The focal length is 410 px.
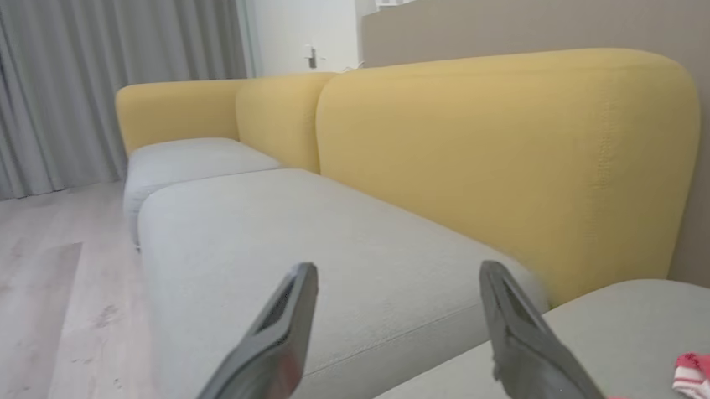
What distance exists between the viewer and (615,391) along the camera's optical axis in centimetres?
31.4

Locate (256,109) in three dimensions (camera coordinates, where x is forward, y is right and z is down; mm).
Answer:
(2163, -488, -446)

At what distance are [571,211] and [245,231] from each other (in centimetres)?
58.4

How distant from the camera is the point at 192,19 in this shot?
3261 mm

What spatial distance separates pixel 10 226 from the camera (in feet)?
7.437

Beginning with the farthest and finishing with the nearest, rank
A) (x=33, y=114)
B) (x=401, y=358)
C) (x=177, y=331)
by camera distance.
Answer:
(x=33, y=114), (x=177, y=331), (x=401, y=358)

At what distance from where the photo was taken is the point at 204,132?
2552mm

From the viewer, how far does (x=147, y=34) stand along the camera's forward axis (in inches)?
123.85

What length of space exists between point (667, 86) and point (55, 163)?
3.522m

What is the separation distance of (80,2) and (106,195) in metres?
1.292

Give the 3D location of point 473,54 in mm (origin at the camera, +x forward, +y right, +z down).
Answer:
(1217, 349, -424)

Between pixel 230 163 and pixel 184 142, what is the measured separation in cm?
76.1

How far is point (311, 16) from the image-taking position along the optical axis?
2.170 meters

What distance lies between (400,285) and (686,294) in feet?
1.266

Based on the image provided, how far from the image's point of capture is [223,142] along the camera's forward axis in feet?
7.367

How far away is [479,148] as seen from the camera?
79.0cm

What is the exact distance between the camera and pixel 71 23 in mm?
2931

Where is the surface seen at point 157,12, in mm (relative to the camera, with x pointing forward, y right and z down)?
(3141, -1388, -1319)

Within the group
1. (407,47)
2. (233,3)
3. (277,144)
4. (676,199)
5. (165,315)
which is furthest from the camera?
(233,3)

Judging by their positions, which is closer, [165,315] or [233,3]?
[165,315]

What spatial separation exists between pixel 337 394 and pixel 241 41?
3441 mm

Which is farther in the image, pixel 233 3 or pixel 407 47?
pixel 233 3
